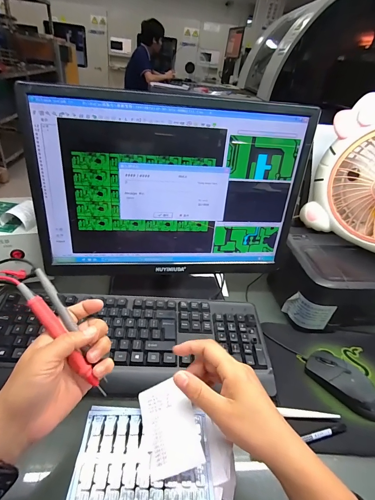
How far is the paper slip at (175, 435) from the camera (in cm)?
28.6
